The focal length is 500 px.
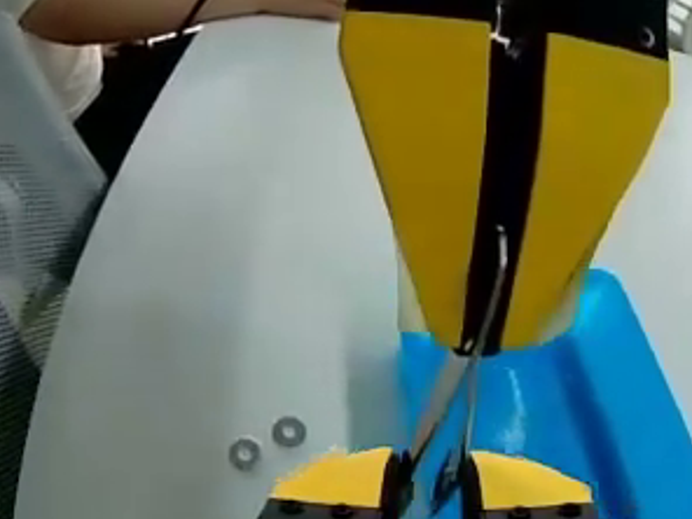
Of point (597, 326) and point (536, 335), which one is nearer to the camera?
point (536, 335)

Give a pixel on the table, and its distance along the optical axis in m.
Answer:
[197, 265], 0.293 m

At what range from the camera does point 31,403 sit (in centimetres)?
24.9

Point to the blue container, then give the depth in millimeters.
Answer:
(627, 445), 205 millimeters

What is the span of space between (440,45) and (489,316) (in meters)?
0.038

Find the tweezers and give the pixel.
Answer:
(438, 403)

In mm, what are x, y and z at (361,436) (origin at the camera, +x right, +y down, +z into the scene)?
(5, 84, 227)

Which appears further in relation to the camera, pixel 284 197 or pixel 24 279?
pixel 284 197

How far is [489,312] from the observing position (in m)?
0.067

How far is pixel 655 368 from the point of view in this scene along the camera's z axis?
0.194 m

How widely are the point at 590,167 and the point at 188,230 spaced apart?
0.936 ft

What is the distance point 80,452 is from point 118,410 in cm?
3.1

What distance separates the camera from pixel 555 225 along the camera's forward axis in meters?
0.064

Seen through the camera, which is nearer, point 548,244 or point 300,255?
point 548,244

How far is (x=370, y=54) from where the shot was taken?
61 millimetres

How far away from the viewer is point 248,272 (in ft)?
0.959

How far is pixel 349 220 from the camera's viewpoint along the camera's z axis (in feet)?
1.074

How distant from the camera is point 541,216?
0.208 feet

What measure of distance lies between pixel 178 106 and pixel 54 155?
146 millimetres

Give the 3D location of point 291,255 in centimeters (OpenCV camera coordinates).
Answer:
(-3.4, -0.2, 30.3)
